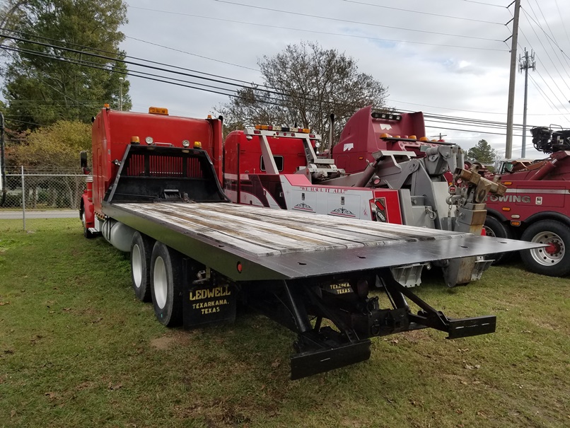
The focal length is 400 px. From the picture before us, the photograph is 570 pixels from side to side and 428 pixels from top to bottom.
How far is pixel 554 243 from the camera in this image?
7.11 meters

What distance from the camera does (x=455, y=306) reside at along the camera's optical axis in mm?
5176

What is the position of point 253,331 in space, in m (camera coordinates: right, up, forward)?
(-0.34, -1.27, 4.27)

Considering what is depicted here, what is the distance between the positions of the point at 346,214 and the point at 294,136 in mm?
3594

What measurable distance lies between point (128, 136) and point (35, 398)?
5.37 metres

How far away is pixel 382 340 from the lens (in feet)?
13.3

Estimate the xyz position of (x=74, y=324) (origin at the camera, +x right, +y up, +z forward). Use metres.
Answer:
(-2.32, -1.21, 4.36)

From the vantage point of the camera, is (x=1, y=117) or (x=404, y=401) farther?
(x=1, y=117)

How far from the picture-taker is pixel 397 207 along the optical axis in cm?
583

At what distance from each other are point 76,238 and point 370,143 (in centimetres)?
779

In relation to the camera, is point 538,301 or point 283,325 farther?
point 538,301

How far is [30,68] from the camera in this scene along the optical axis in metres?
30.1

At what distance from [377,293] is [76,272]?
5284 mm

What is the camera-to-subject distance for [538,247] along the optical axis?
2.82m

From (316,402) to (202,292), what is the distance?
58.6 inches

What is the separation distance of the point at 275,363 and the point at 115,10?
3620 centimetres

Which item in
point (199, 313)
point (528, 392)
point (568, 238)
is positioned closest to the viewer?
point (528, 392)

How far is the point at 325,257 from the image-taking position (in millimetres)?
2426

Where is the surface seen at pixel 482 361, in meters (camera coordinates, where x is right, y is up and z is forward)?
(1.82, -1.36, 3.64)

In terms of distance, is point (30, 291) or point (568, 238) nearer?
point (30, 291)

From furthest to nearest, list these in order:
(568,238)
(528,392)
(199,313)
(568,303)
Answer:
(568,238) → (568,303) → (199,313) → (528,392)

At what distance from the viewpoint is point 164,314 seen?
4.25 metres

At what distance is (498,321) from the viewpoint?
4648 mm
